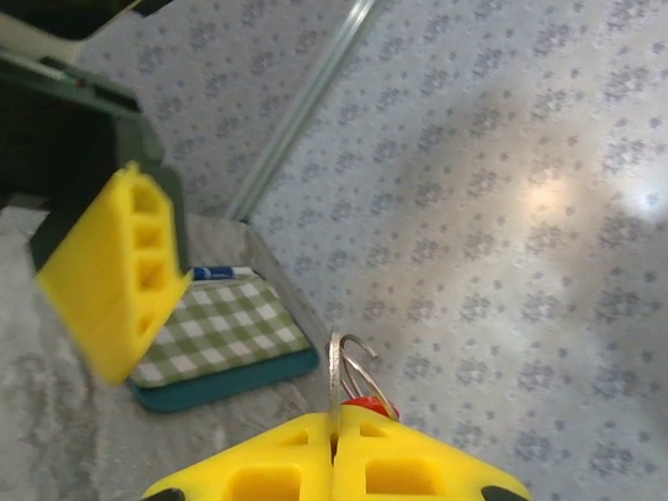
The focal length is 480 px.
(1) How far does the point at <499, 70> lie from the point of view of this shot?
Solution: Around 68.2 centimetres.
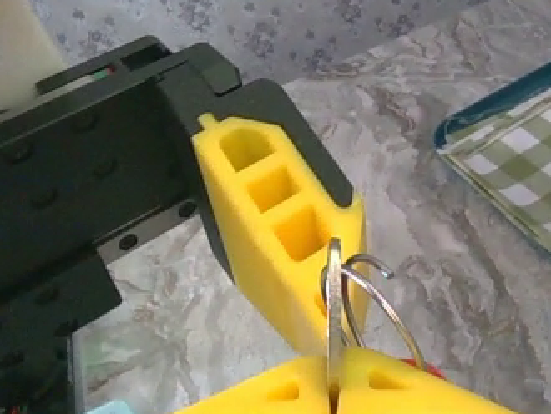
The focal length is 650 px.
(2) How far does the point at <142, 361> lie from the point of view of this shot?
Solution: Around 54.0 centimetres.
